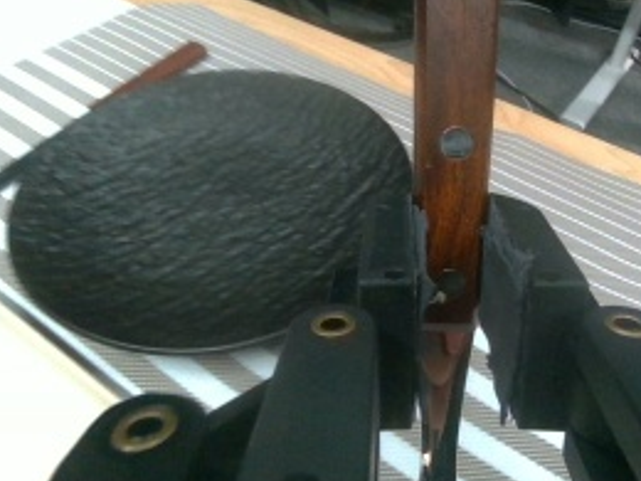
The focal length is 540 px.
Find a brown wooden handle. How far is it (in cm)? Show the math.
Location: (457, 3)
Endpoints: (415, 123), (491, 123)
Size in pixels = 491 - 415 = 76 px
Physical size ≈ 1.2 cm
Depth = focal length × physical size / size in pixels = 540 × 1.2 / 76 = 8.5 cm
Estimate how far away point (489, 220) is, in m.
0.09
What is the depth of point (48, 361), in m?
0.23
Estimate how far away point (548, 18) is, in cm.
183.6
